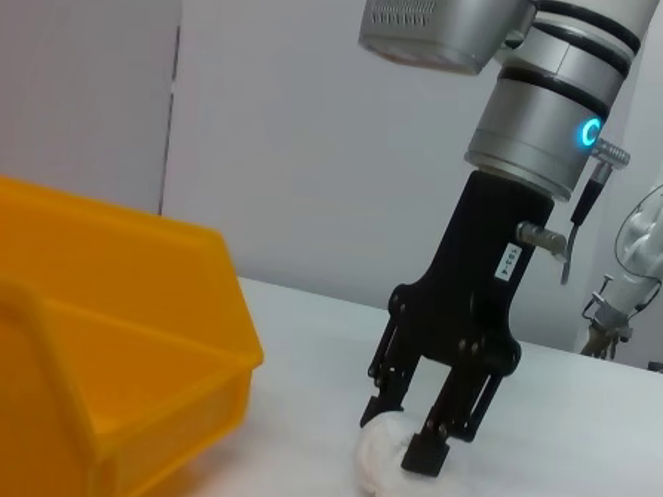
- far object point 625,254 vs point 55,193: point 625,254
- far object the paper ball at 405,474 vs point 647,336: point 647,336
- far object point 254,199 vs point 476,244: point 254,199
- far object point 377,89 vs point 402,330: point 377,89
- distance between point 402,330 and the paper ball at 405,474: 3 inches
